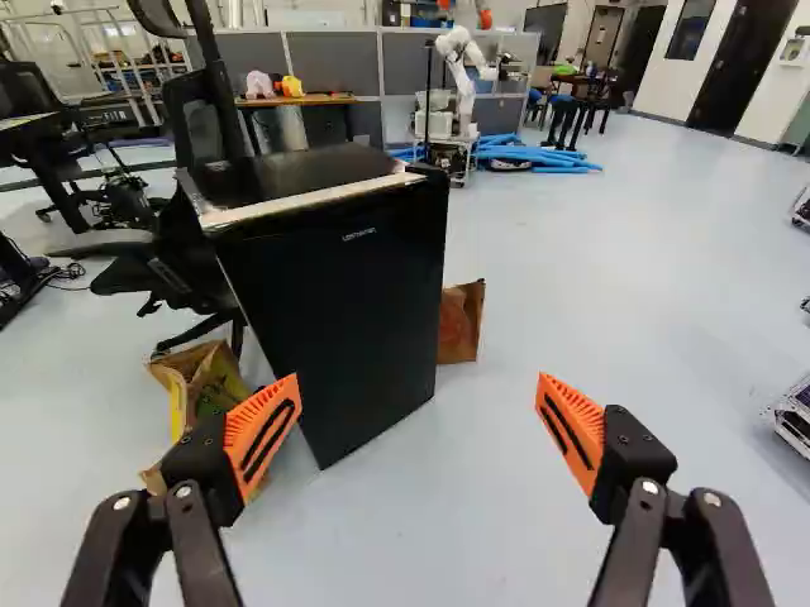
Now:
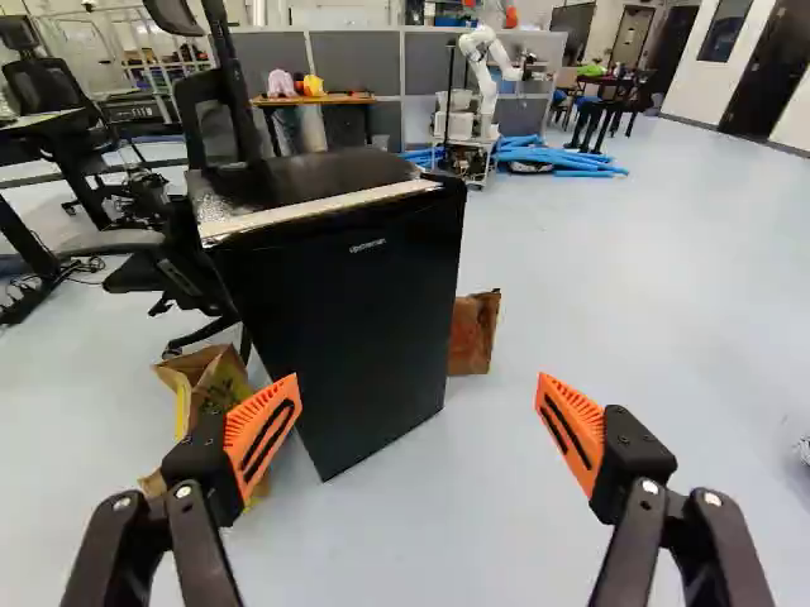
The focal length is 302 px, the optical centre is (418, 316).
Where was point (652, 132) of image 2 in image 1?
[624, 128]
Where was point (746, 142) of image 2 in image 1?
[713, 136]
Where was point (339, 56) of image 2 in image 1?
[318, 57]
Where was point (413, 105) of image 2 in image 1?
[392, 105]
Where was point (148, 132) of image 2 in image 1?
[123, 135]
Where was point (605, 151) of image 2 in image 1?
[580, 147]
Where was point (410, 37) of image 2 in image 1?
[388, 38]
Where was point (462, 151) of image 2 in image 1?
[443, 149]
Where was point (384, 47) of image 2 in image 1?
[362, 48]
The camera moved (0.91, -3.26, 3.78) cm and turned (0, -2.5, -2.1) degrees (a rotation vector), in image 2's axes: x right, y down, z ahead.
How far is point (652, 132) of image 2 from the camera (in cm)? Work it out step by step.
In image 1: (624, 128)
Lens distortion: small
Corrected for the turn = (624, 128) rotated by (0, 2.5, 2.1) degrees = (651, 130)
Parallax in y = 130 - 132 = -2 px, too small to triangulate
Depth ≈ 528.0 cm
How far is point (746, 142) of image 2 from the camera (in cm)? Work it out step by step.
In image 1: (713, 136)
Lens distortion: too large to triangulate
Depth ≈ 492.1 cm
